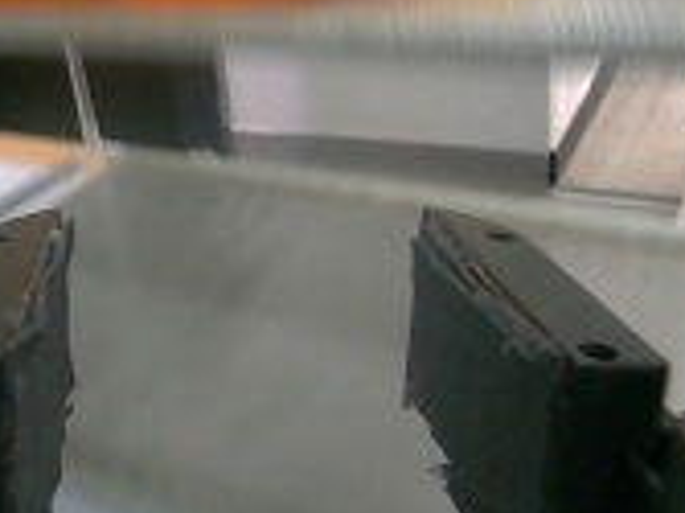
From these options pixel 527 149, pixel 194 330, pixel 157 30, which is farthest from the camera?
pixel 527 149

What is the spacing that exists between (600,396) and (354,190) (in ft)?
1.461

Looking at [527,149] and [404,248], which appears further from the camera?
[527,149]

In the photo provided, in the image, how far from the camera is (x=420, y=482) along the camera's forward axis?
334 mm

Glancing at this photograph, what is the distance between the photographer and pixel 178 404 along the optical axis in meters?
0.378

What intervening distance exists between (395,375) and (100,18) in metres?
0.218

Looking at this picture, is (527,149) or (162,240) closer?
(162,240)

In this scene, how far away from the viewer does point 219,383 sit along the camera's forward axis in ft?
1.275

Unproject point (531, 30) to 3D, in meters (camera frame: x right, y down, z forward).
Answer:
(0.033, -0.041, 0.171)

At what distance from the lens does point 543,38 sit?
170 mm

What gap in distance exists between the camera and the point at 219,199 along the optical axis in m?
0.536

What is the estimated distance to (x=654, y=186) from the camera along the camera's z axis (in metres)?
1.885

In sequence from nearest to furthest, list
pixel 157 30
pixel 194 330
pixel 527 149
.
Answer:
pixel 157 30 < pixel 194 330 < pixel 527 149

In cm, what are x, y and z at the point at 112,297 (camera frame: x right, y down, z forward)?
(-11.9, 2.1, 45.2)

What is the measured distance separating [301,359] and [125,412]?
0.265 feet

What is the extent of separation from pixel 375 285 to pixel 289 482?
132mm

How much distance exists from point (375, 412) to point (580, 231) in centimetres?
16.1

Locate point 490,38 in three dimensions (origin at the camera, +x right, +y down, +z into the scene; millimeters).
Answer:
(27, -41, 174)

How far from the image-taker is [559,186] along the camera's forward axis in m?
1.913

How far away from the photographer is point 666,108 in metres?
2.163

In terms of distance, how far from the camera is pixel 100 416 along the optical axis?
0.373 metres

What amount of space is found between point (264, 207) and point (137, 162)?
0.406 ft
